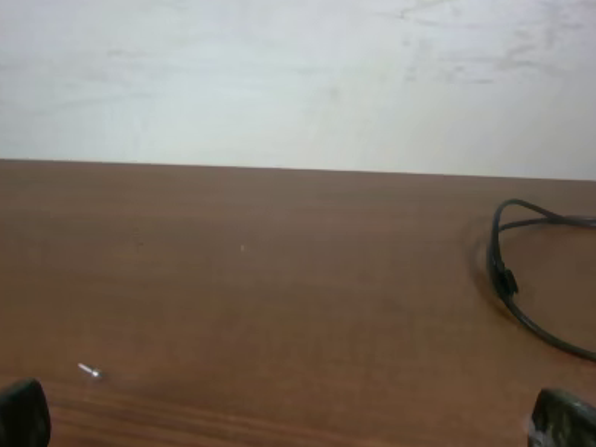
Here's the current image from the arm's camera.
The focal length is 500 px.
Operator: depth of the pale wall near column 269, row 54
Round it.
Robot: 23 inches
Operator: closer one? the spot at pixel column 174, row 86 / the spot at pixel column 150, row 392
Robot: The spot at pixel column 150, row 392
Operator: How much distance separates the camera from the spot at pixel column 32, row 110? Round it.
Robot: 26 inches
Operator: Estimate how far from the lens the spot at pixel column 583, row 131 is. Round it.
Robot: 22 inches
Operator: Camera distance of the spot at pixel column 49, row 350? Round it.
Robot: 14 inches
